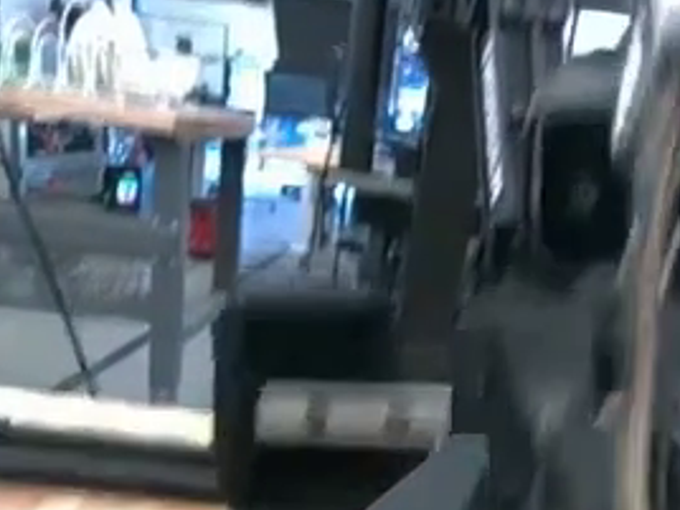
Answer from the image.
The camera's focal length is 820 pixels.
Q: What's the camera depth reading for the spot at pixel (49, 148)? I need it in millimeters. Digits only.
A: 4862
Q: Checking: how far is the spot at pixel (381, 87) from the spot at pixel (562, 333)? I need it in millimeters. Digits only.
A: 1060
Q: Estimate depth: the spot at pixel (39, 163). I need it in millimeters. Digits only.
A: 4842
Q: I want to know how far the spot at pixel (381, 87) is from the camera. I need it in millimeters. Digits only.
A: 1198
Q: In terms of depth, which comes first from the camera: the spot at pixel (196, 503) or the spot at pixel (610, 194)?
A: spot at pixel (610, 194)
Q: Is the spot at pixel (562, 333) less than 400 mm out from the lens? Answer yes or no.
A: yes
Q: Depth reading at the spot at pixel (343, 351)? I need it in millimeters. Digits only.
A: 203
